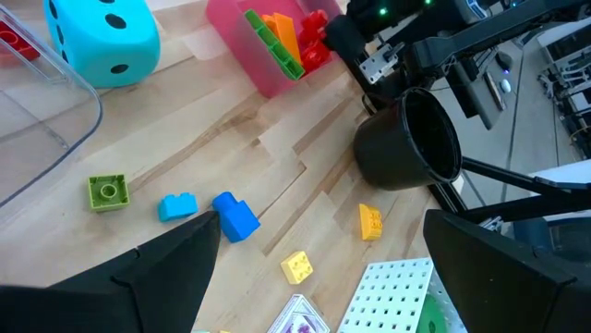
Find the left/right offset of the pink tray @ column 245, row 38 relative to the tips of the gripper. In inches, please.
left by 3.5
Sideways and up-down adjustment to point the claw at the yellow block @ column 296, row 266 in inches?
left by 0.5 / down by 7.9
In the gripper's frame, what's the up/down move from the current aim to the pink tray @ column 245, row 38 in inches?
up by 3.4
Teleop check — nudging the hand 5 inches forward, would it still be short of the yellow block @ column 296, row 266? Yes or no?
Yes
